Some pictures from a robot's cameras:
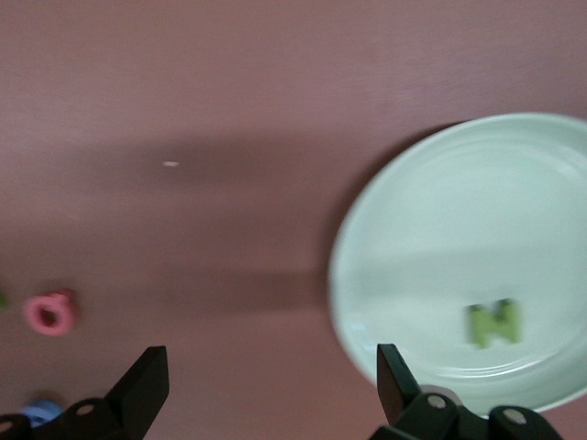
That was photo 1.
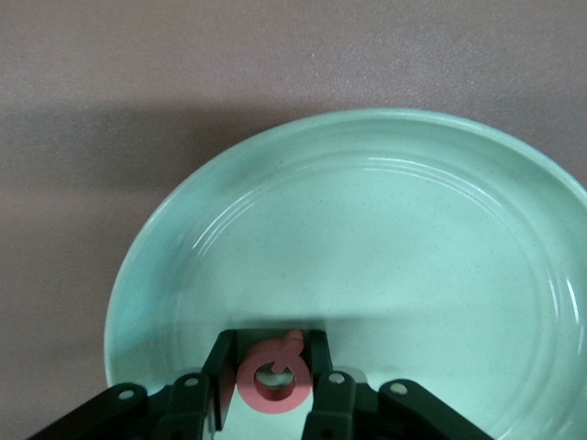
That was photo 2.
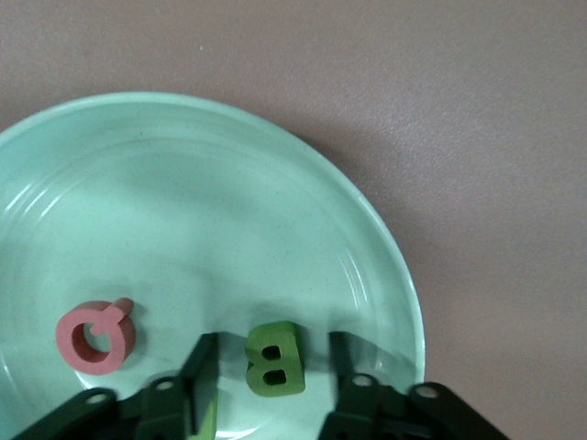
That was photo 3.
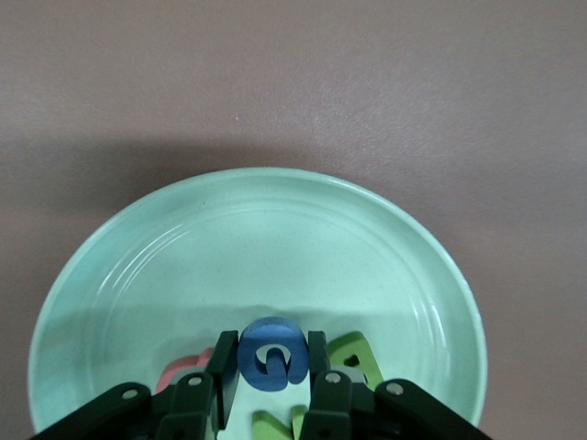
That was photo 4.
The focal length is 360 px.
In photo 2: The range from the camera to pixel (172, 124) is 13.1 cm.
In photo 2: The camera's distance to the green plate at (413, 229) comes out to 13.7 cm.
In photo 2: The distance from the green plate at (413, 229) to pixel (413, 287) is 2.5 cm.
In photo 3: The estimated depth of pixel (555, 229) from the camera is 13.8 cm.
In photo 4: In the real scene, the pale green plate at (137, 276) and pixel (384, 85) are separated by 14.0 cm, point to point.
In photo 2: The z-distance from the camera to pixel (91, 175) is 13.7 cm.
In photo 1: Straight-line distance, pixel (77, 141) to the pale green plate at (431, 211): 23.1 cm.
